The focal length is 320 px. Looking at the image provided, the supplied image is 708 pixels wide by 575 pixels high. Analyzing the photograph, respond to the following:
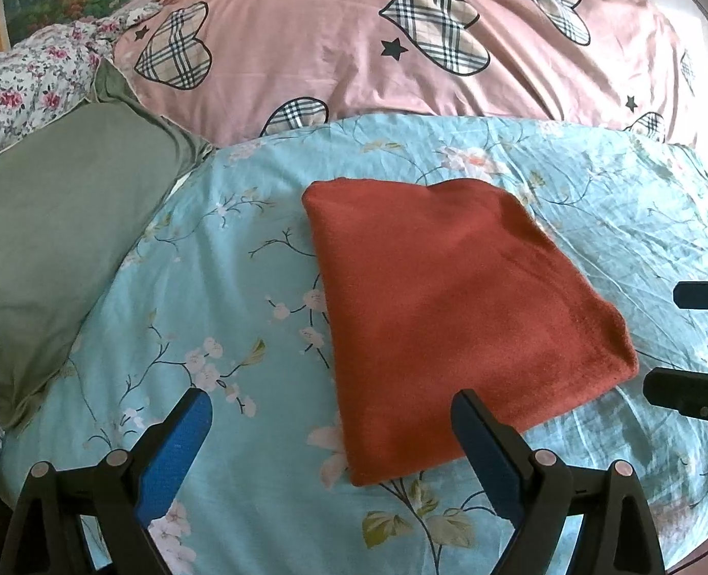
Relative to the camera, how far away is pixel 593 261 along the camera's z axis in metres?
0.281

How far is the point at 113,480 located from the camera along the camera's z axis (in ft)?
0.168

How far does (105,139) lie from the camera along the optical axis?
35.8 centimetres

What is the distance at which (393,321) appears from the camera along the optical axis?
205 mm

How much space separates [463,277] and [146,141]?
1.808 ft

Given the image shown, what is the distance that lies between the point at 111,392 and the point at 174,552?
0.171 metres

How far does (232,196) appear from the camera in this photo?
0.430 meters

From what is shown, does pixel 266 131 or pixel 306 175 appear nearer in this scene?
pixel 306 175

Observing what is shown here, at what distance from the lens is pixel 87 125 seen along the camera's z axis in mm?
337

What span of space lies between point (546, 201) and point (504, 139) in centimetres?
17.3

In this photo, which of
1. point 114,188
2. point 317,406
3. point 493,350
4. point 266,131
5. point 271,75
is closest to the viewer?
point 493,350

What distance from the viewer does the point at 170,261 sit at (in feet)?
1.158

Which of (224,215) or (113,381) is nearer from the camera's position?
(113,381)

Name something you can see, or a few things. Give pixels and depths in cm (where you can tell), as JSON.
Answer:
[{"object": "rust-red garment", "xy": [455, 313], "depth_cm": 20.9}, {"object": "green pillow", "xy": [36, 267]}, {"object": "floral quilt", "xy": [5, 108]}, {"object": "light blue floral sheet", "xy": [235, 318], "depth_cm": 28.7}]

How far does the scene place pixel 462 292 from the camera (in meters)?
0.222

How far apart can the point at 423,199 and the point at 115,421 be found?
37.6cm

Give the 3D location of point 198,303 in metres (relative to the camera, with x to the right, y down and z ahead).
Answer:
(-0.162, 0.015, 0.303)

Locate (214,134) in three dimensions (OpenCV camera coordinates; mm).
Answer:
(-275, -314, 544)
